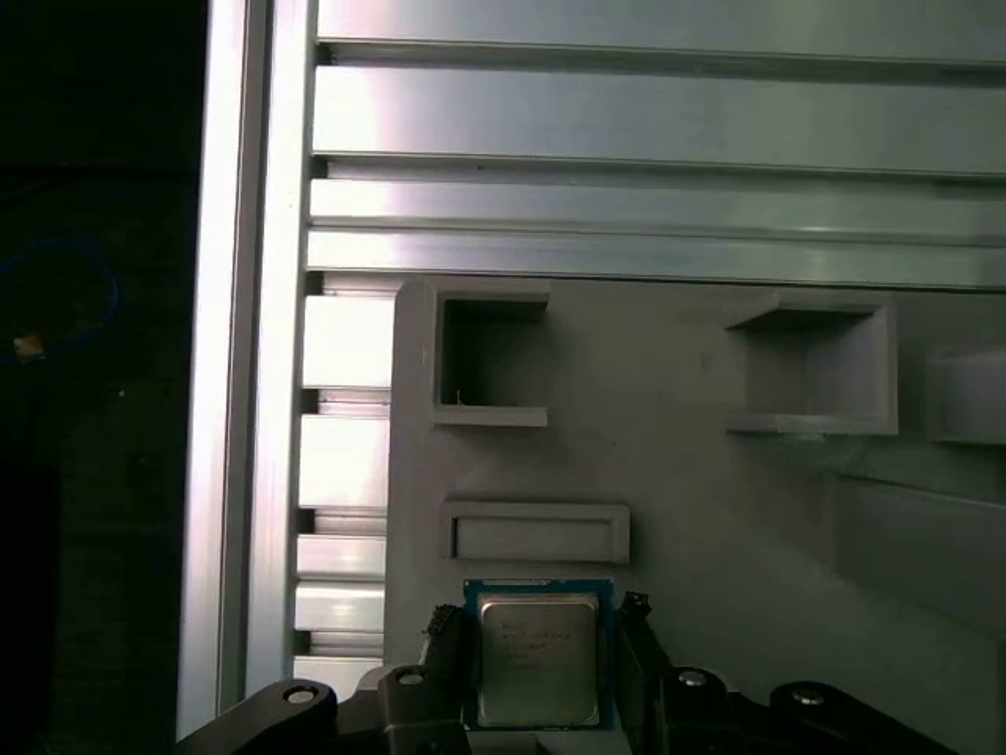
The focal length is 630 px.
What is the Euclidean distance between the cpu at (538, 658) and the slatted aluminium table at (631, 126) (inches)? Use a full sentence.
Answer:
In the real scene, the cpu at (538, 658) and the slatted aluminium table at (631, 126) are separated by 7 inches, point to point.
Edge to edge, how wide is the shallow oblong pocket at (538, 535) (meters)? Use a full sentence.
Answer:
The real-world width of the shallow oblong pocket at (538, 535) is close to 0.02 meters.
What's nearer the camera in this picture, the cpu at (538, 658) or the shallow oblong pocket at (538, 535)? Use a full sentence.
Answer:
Of the two, the cpu at (538, 658) and the shallow oblong pocket at (538, 535), the one nearest the camera is the cpu.
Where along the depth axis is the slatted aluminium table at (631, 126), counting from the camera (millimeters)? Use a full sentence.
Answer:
The estimated depth of the slatted aluminium table at (631, 126) from the camera is 215 millimeters.
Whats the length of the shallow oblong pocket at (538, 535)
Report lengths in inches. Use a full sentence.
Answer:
The longest side of the shallow oblong pocket at (538, 535) is approximately 2 inches.
